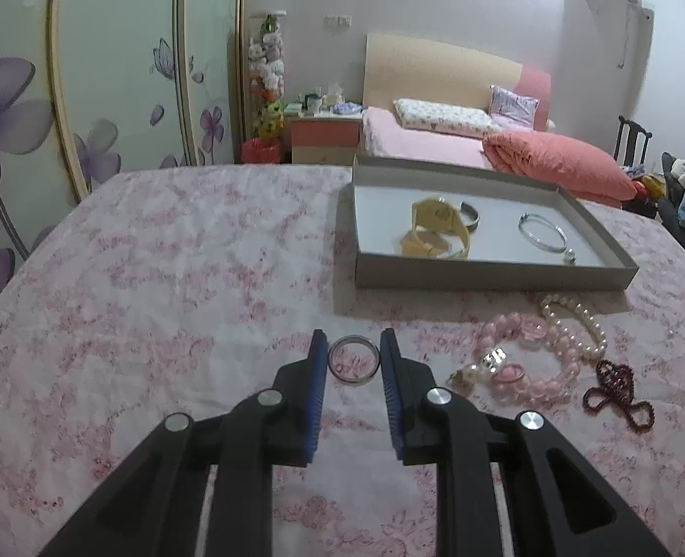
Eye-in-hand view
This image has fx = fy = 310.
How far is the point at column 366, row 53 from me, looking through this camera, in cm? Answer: It's about 167.9 cm away.
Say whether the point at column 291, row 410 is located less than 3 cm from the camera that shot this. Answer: no
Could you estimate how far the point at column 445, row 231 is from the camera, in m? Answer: 0.307 m.
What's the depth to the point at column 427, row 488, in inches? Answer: Estimated at 5.2 in.
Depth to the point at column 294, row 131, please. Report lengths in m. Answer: I'd say 1.765 m.
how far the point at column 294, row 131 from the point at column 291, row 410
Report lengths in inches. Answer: Just about 77.3 in.
